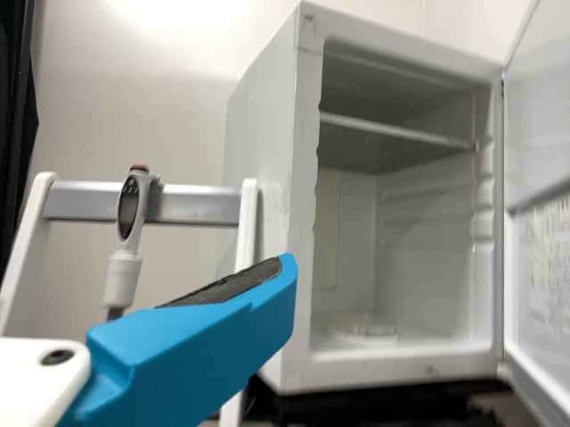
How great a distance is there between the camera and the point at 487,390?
47.0 centimetres

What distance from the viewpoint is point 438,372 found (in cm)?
45.8

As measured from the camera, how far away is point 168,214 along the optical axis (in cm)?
46.3

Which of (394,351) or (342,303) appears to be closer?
(394,351)

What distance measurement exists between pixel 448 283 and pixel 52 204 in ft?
1.717

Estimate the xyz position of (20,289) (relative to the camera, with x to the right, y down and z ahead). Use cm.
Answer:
(-31.3, 9.1, 47.9)

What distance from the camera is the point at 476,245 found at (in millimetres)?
537

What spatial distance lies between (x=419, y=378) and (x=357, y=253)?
329 mm

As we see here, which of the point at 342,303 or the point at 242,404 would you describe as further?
the point at 342,303

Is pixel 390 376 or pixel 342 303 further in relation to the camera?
pixel 342 303

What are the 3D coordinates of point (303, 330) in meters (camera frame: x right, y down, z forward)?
(0.019, 0.122, 0.416)

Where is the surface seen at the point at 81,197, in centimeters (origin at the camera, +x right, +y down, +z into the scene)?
(-22.7, -1.8, 45.1)

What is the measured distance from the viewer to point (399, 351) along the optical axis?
1.470ft

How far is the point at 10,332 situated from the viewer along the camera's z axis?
46.6cm

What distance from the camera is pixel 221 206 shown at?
1.537 ft

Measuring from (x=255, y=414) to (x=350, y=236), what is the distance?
0.405 m

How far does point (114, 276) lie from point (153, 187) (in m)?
0.106

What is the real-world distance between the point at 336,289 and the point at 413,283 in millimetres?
154

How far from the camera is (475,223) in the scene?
1.783 feet

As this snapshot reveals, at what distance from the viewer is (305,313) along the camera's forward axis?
1.382 ft

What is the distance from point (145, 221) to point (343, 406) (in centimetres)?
29.5
